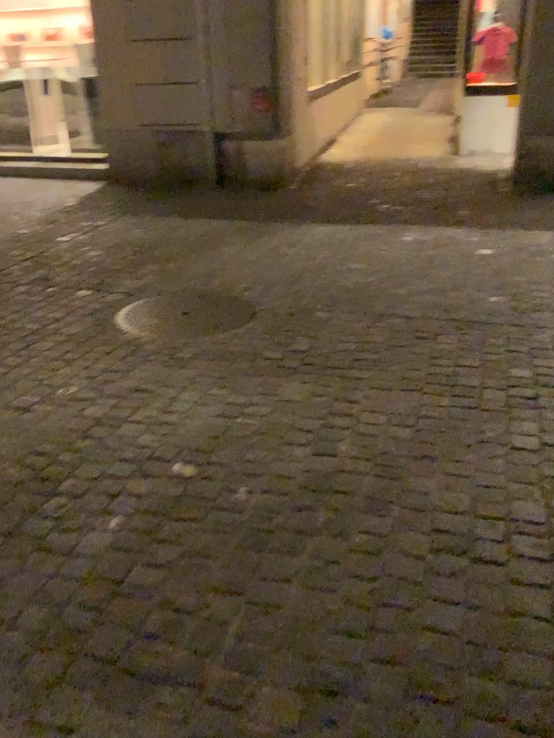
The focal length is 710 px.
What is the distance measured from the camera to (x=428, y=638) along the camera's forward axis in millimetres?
1639

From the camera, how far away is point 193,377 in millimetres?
2969

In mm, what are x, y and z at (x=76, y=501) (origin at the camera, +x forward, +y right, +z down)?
(2145, -609, 401)

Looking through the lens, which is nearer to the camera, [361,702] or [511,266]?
[361,702]

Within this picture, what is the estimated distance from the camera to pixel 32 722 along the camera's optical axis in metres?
1.46

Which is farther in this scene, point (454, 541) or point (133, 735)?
point (454, 541)

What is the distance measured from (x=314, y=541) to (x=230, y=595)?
0.30m

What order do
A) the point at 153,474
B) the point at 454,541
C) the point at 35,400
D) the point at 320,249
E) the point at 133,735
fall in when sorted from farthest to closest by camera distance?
the point at 320,249 → the point at 35,400 → the point at 153,474 → the point at 454,541 → the point at 133,735

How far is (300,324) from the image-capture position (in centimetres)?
355

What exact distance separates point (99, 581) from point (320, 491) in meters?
0.71

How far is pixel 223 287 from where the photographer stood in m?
4.16

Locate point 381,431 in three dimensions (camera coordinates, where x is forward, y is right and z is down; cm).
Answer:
(251, 37, 22)

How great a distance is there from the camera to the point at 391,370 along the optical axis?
2.99 metres

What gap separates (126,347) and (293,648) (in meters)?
2.00

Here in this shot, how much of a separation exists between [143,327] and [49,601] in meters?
1.97

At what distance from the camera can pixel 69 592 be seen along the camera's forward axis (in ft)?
5.90

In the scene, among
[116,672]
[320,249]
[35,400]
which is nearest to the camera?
[116,672]

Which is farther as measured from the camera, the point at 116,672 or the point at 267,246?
the point at 267,246

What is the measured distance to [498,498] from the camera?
2122 millimetres

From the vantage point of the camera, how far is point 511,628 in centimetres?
166

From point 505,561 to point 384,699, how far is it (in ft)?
1.84

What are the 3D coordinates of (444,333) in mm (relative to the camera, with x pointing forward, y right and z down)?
(3377, 796, -166)

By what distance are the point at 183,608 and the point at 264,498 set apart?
19.3 inches
